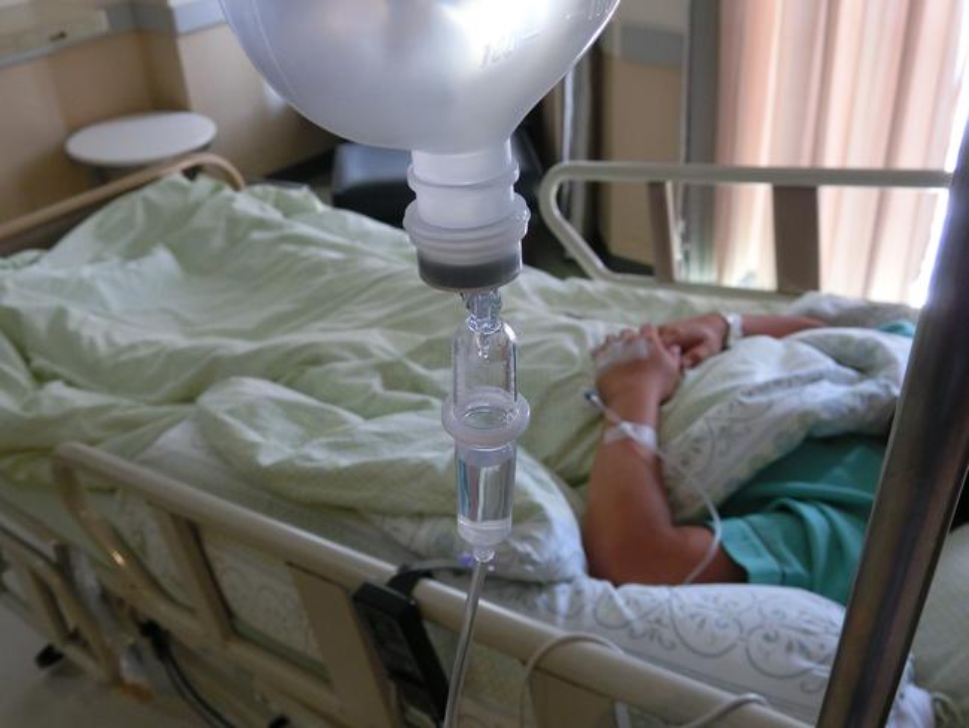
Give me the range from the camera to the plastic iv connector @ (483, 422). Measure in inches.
19.0 in.
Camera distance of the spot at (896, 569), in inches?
16.5 in.
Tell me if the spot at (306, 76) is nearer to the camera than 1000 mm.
Yes.
